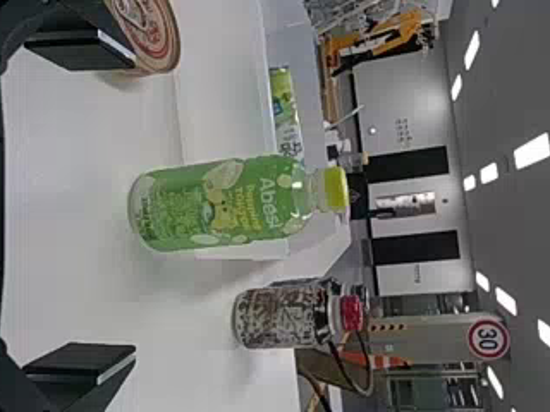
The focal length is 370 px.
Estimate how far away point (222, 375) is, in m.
0.368
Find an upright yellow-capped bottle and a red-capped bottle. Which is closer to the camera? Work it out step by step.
Upright yellow-capped bottle: at (222, 206), depth: about 25.6 cm
Red-capped bottle: at (281, 316), depth: about 38.8 cm
Depths: 25.6 < 38.8
Closer: upright yellow-capped bottle
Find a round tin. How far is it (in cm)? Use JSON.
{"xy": [148, 31], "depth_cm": 26.5}
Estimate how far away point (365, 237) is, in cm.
839.5
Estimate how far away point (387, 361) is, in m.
4.421
